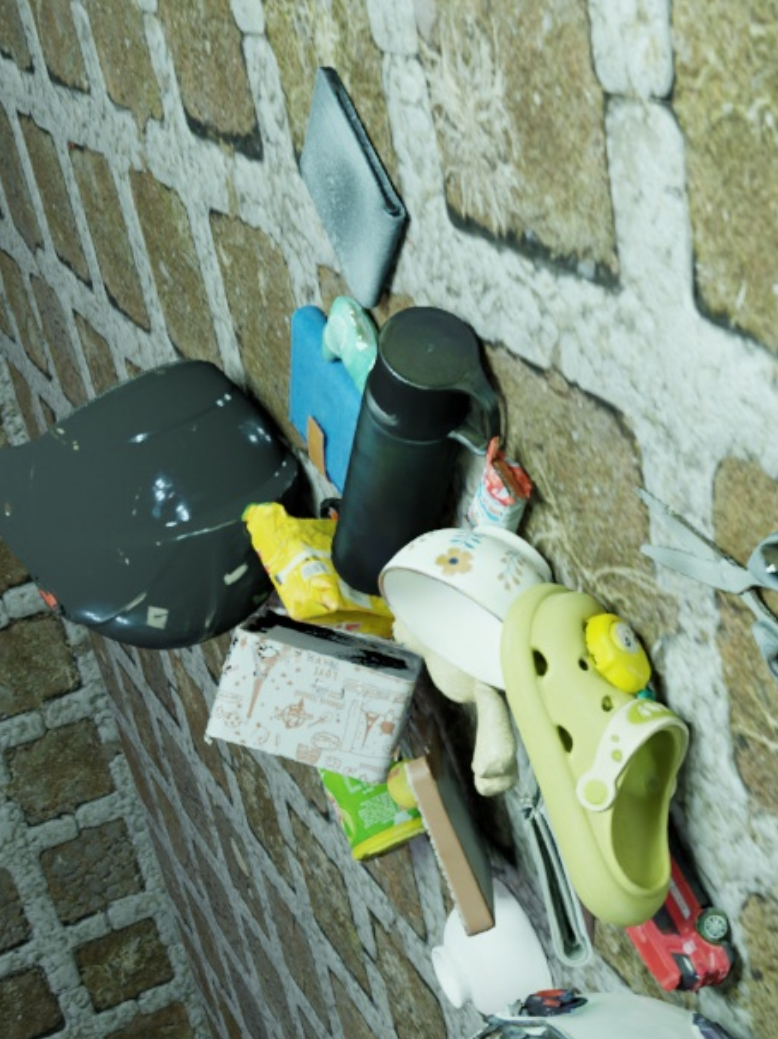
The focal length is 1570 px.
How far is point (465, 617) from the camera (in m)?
0.892
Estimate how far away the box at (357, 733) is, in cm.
112.7
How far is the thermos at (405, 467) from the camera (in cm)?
99.5
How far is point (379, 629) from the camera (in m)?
1.280
